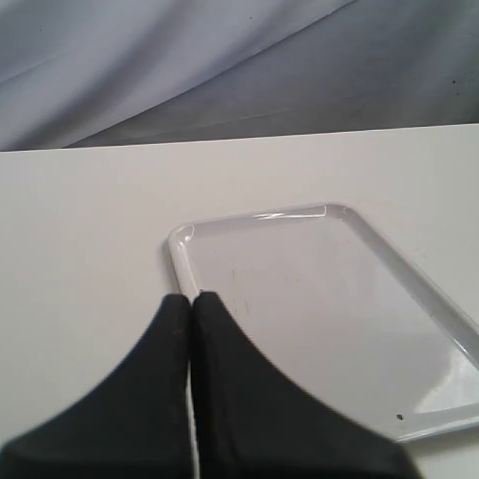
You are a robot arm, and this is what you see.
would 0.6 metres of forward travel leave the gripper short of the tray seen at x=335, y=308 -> No.
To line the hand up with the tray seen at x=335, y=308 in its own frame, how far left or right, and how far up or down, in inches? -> 4.5 inches to the right, then 5.0 inches down.
